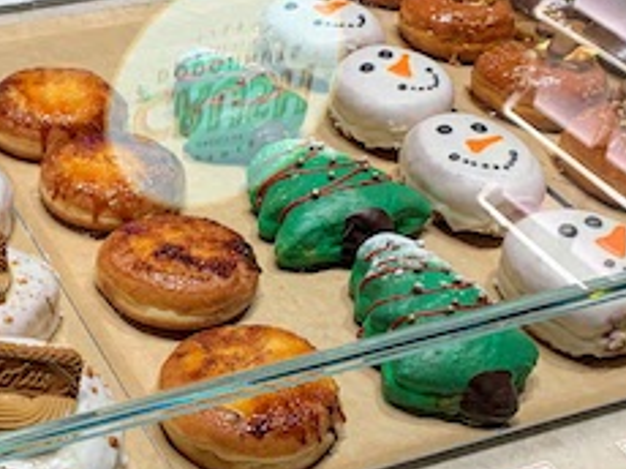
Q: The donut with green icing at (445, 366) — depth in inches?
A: 33.6 in
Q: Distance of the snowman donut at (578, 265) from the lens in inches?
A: 34.7 in
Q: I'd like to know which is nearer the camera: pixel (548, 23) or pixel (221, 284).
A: Pixel (221, 284)
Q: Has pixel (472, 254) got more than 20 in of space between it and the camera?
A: Yes
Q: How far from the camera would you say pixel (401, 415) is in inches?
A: 34.5 in
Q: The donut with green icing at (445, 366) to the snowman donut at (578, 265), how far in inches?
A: 3.4 in
